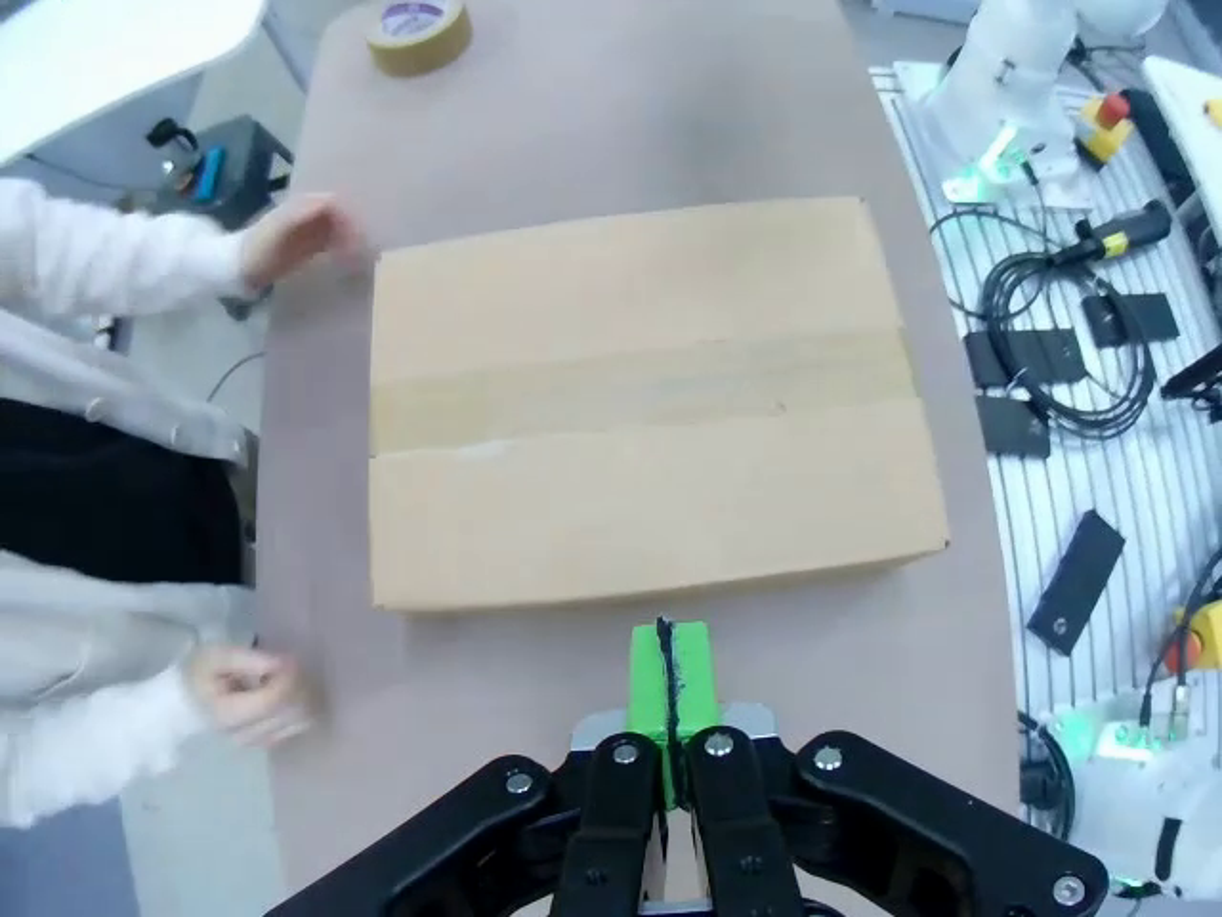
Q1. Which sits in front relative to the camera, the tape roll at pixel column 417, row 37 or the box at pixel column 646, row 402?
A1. box

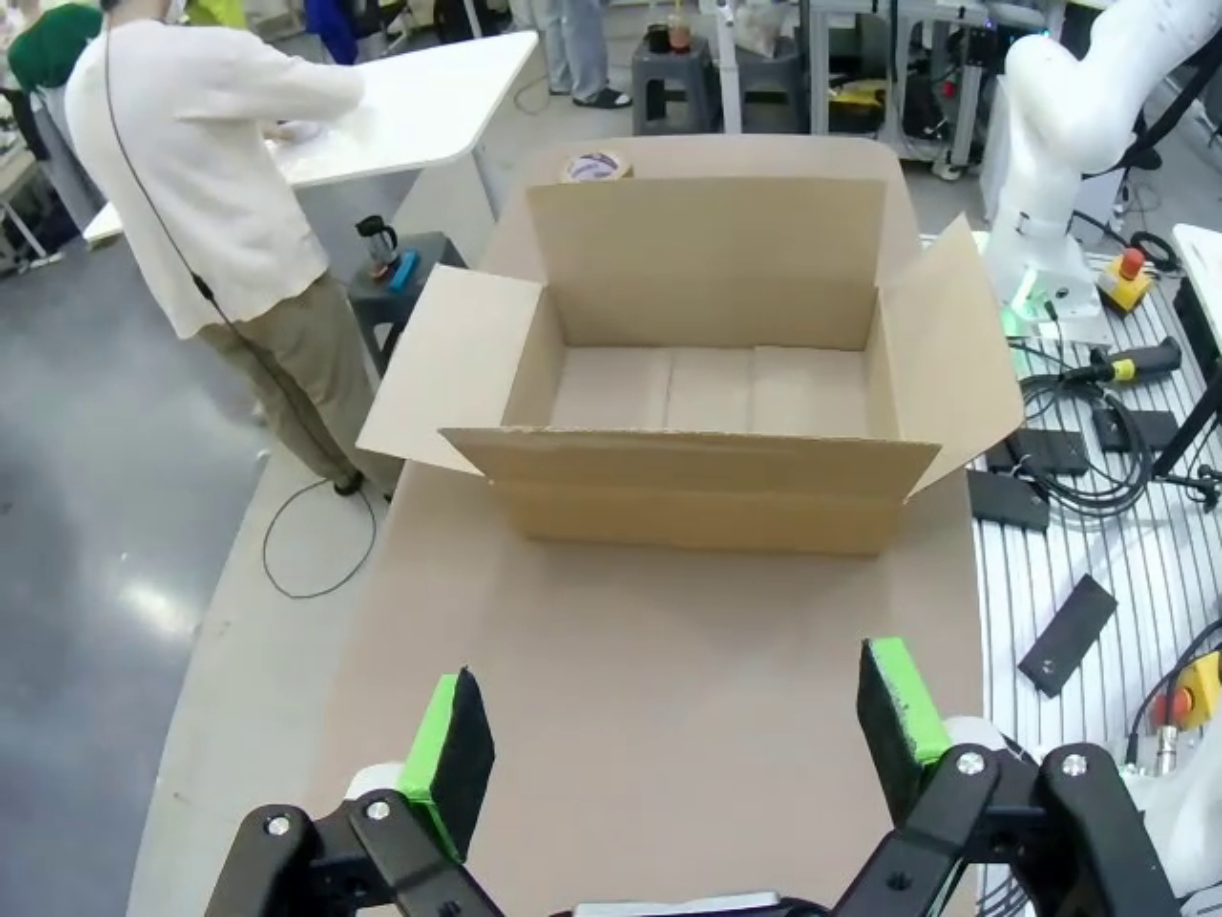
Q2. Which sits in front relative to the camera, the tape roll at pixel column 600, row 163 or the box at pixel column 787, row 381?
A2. box

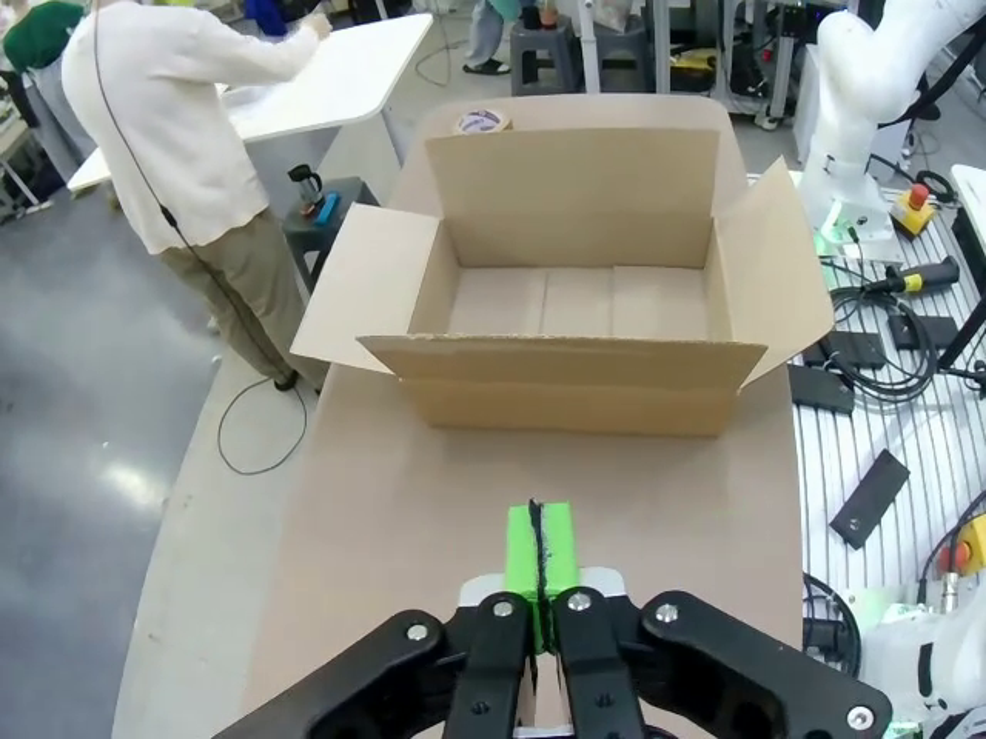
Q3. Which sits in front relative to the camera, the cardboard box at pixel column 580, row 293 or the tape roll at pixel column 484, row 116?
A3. cardboard box

